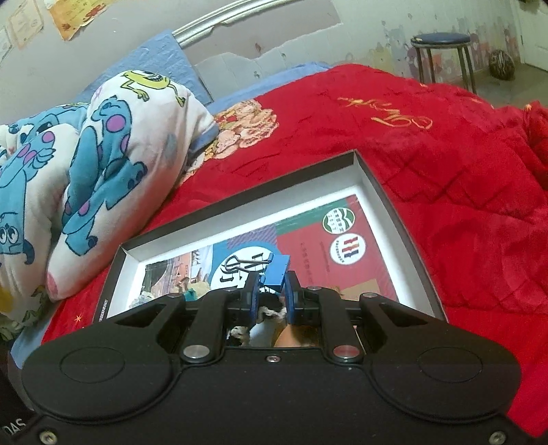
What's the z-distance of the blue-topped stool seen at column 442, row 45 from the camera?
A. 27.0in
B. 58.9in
A. 27.0in
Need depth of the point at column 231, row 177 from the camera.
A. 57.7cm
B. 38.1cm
B. 38.1cm
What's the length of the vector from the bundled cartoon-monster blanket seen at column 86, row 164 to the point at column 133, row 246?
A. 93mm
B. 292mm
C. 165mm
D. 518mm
C. 165mm
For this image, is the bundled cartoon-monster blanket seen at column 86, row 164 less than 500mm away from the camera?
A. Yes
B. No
A. Yes
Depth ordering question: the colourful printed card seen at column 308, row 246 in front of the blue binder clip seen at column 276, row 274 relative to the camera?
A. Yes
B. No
B. No
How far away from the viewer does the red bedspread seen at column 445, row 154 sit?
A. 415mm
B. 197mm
B. 197mm
